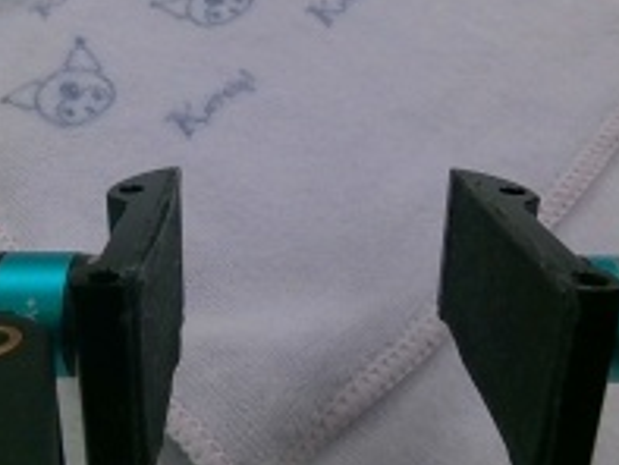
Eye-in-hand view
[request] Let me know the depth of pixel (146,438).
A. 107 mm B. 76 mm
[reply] B. 76 mm
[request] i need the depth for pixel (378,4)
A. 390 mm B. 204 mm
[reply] B. 204 mm
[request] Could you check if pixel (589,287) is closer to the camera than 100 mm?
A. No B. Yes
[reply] B. Yes
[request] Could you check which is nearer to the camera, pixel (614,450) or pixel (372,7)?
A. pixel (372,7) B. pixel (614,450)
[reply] B. pixel (614,450)
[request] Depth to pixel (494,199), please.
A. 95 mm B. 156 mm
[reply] A. 95 mm
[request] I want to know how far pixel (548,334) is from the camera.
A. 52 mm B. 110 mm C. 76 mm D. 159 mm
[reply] C. 76 mm
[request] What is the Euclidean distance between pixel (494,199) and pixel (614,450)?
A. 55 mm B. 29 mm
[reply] A. 55 mm
